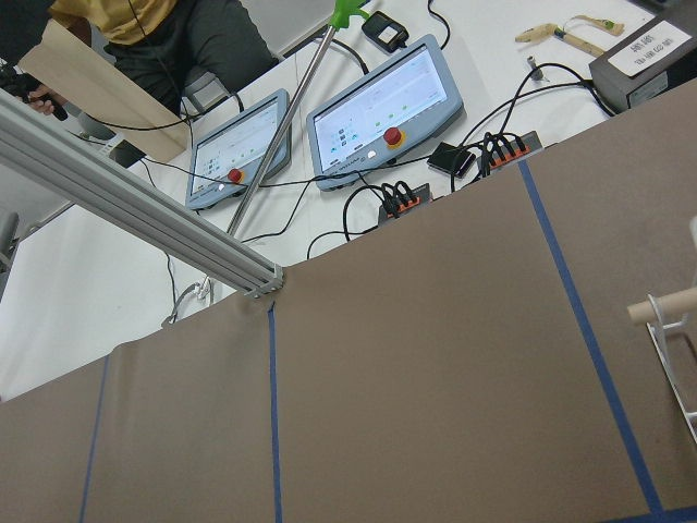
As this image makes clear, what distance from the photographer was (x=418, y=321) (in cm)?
60.5

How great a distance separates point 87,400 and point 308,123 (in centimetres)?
67.1

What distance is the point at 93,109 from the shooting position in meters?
1.203

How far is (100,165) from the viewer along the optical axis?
53.2cm

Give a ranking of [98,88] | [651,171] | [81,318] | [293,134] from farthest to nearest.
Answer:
[81,318] > [98,88] > [293,134] > [651,171]

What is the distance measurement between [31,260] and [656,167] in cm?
171.3

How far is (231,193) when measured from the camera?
1078 millimetres

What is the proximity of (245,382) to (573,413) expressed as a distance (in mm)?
436

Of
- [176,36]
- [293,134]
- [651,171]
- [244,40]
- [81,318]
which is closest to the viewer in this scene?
[651,171]

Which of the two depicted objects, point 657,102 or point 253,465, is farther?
point 253,465

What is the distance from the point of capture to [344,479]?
1.879 feet

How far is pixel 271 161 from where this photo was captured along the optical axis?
104.3 centimetres

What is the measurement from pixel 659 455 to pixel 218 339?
59.5cm

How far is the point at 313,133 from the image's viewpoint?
1002mm

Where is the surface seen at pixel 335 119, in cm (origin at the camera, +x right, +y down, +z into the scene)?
(-2.7, -27.5, 98.6)

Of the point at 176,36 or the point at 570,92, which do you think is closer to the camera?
the point at 570,92

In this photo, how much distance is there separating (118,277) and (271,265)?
0.695 meters

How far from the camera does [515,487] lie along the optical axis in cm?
47.3

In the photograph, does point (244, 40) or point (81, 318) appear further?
point (244, 40)

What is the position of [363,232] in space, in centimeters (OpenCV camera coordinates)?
(2.2, -4.6, 84.9)

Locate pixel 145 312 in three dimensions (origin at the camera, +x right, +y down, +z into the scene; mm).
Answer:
(-456, 117, 1123)

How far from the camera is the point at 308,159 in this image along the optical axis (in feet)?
3.366

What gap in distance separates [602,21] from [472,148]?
0.271 meters
